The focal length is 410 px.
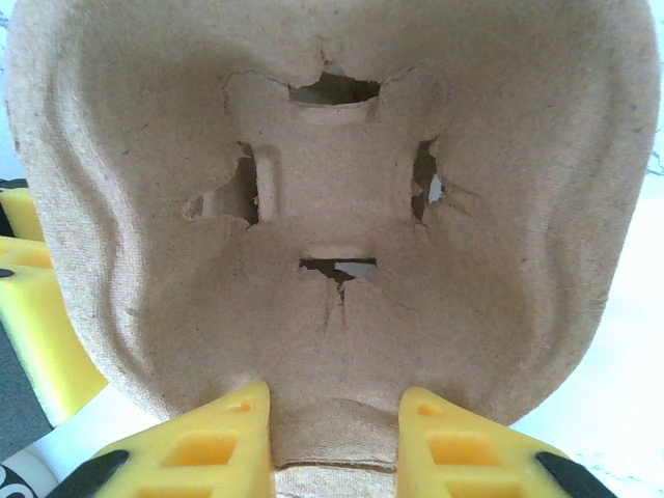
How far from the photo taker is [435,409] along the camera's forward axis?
79 millimetres

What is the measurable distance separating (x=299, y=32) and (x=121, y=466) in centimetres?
7.8

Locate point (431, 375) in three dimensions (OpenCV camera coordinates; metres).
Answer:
(0.022, 0.028, 0.091)

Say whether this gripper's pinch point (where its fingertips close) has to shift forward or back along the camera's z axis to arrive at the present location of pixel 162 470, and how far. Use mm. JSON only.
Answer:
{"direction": "back", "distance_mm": 34}

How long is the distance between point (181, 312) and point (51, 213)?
0.03 meters

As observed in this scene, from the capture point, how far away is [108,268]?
7.9 centimetres

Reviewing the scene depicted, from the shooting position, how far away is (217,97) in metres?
0.10

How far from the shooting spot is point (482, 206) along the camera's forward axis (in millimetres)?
85

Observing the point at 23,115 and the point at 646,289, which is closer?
the point at 23,115

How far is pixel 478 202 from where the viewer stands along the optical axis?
0.283 feet

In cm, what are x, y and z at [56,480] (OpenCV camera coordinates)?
(-15.4, 12.8, 22.7)

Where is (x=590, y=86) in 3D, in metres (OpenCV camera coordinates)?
(0.042, -0.027, 0.066)

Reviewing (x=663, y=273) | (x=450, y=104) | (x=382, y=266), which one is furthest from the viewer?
(x=663, y=273)

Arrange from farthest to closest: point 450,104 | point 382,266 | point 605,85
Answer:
point 382,266 > point 450,104 > point 605,85

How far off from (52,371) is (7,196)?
75mm

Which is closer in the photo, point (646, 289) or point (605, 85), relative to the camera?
point (605, 85)

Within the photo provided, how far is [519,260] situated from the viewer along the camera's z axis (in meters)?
0.08

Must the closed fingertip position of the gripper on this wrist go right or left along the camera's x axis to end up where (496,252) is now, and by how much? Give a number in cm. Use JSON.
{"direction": "right", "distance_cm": 3.3}

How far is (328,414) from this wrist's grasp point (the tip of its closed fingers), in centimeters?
0.8

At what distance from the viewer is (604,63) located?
64mm

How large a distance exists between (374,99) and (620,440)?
155 millimetres

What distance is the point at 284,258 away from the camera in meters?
0.12

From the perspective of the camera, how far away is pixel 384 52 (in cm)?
8.2

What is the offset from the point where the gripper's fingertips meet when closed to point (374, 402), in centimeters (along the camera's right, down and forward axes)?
(0.8, -0.4, -0.7)

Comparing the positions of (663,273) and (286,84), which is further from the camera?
(663,273)

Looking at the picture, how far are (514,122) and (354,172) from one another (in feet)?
0.14

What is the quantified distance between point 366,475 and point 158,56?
3.64 inches
